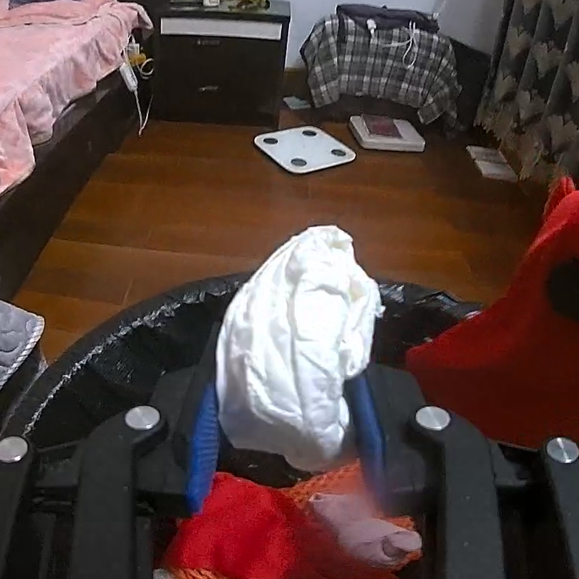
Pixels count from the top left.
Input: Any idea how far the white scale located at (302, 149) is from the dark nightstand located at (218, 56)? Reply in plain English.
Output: It's about 48 centimetres.
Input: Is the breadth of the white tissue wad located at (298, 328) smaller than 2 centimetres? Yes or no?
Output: no
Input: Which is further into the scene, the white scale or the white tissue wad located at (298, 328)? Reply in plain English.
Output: The white scale is farther.
